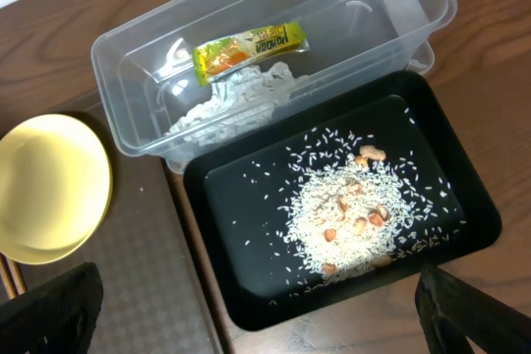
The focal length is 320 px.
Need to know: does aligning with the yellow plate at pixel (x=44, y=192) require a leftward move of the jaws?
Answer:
Yes
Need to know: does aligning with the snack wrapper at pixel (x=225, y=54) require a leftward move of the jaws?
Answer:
Yes
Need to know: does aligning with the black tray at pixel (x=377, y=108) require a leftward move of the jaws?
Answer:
No
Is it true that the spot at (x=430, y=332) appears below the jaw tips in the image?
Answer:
Yes.
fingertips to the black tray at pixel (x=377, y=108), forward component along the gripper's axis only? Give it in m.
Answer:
0.287 metres forward.
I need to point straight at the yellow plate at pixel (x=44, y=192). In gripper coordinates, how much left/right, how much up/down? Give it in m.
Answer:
To center the yellow plate at pixel (x=44, y=192) on the tool axis, the gripper moves 0.275 metres left and 0.119 metres down.
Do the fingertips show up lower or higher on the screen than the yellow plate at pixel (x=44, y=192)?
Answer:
In the picture, the fingertips appear lower than the yellow plate at pixel (x=44, y=192).
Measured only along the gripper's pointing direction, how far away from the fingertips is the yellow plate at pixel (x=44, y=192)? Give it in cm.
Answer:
29.2 centimetres forward.
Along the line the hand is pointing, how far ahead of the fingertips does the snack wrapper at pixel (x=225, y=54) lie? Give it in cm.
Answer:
31.9 centimetres ahead.
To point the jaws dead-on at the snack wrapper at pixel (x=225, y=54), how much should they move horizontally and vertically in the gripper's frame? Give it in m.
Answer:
The gripper should go 0.036 metres left and 0.046 metres up.
